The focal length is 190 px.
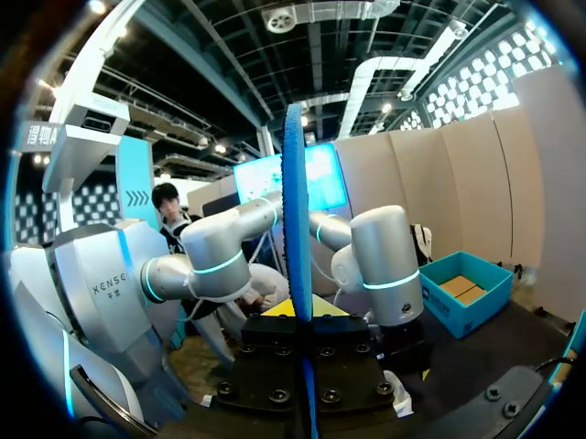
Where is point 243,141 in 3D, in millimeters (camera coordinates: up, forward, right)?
(2509, 5193, -1883)

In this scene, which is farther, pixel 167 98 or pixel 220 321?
pixel 167 98

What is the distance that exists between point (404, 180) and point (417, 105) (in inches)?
179.64

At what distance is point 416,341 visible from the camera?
238 millimetres

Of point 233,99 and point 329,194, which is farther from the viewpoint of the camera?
point 233,99

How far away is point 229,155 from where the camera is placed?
18.851 feet

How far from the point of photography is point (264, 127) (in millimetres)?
4916

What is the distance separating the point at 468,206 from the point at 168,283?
107.89 inches

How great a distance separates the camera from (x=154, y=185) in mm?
1993

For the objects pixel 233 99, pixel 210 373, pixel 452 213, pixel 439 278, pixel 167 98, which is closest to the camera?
pixel 439 278

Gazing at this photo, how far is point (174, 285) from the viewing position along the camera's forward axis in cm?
34.9

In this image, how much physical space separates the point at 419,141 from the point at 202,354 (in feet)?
11.547

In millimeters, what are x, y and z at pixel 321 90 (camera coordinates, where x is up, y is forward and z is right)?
(3493, 4103, 412)

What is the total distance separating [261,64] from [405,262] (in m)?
4.504

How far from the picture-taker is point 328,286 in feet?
7.382

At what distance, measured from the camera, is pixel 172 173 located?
4707 mm

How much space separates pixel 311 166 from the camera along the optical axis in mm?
1843

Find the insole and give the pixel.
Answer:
[296,220]
